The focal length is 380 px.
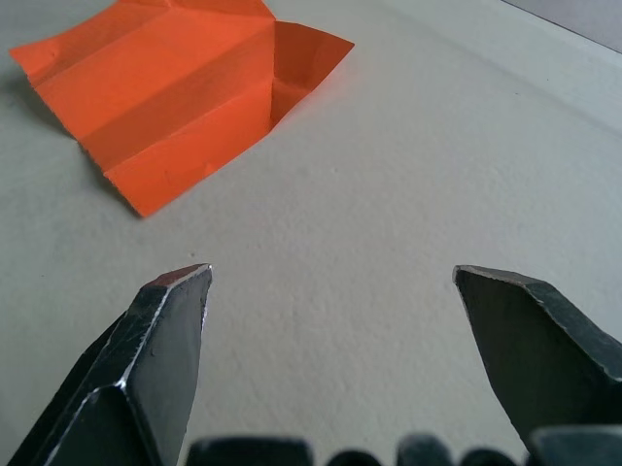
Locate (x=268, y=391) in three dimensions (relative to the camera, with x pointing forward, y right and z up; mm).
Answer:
(143, -16, -61)

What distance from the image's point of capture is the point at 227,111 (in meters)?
0.21

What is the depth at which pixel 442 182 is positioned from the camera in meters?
0.19

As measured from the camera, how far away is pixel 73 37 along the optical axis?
0.771ft

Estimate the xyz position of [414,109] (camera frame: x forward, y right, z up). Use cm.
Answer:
(21.0, 5.7, 6.7)

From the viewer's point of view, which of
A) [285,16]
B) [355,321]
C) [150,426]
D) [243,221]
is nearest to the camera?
[150,426]

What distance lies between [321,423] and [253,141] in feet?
0.47

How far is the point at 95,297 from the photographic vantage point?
16.5 centimetres

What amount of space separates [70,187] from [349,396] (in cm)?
17.0

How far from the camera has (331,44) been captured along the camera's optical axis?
230 mm

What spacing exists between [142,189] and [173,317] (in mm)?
134

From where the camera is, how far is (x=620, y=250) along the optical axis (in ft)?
0.55

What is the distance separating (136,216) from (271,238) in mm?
68

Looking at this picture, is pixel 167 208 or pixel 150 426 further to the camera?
pixel 167 208

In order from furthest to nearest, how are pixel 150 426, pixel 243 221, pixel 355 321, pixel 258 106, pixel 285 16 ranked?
pixel 285 16 > pixel 258 106 > pixel 243 221 > pixel 355 321 > pixel 150 426

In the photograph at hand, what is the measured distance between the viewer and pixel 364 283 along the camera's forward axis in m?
0.16

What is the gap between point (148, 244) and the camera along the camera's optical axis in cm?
17.7

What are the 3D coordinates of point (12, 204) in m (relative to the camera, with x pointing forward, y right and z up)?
(0.190, -0.151, 0.013)

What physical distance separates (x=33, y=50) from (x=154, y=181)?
0.424 ft

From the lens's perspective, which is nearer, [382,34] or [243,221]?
[243,221]

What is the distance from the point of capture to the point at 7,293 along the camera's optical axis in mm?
166

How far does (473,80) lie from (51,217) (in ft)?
0.78
